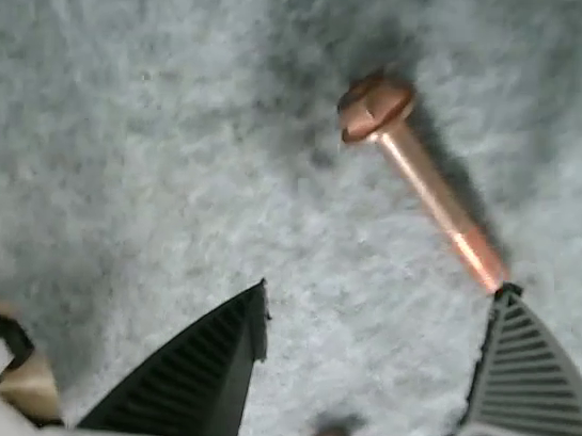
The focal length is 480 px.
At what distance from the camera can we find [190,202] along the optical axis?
14.4 cm

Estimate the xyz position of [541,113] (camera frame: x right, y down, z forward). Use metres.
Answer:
(0.064, -0.027, 0.126)

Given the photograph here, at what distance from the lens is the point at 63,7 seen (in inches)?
4.86

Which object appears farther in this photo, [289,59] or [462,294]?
[462,294]

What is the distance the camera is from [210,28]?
123 millimetres

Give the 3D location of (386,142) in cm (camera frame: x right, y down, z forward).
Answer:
(2.5, -2.0, 12.6)

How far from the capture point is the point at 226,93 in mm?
129

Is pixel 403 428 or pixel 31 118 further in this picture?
pixel 403 428

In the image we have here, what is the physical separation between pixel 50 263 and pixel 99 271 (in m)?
0.017

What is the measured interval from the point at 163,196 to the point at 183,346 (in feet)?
0.177

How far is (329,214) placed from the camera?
142 millimetres

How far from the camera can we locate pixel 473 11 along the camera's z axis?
11.7 centimetres

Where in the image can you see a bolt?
(420, 177)

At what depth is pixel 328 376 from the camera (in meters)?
0.169

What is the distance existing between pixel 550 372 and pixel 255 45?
0.326 ft

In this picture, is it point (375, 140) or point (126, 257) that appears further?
point (126, 257)

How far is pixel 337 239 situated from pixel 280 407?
0.241 feet

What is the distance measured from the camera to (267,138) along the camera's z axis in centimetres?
13.4
